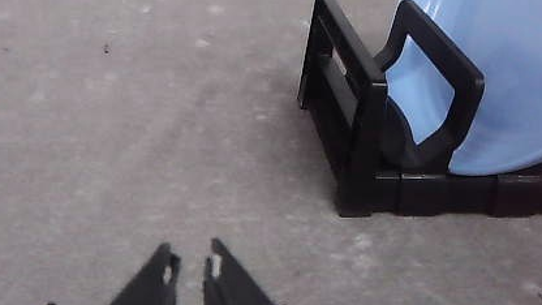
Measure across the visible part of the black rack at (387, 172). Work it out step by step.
Real size ≈ 9.3 cm
Edges: (444, 34), (444, 211)
Size in the image = 211 − 34 = 177 px
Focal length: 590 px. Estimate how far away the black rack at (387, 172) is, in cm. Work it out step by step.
Depth = focal length × real size ÷ size in the image = 590 × 9.3 ÷ 177 = 31.0 cm
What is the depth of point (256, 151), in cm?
35.5
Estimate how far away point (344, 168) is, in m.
0.31
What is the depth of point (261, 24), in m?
0.52
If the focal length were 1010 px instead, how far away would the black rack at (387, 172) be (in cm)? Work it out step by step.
Depth = focal length × real size ÷ size in the image = 1010 × 9.3 ÷ 177 = 53.1 cm
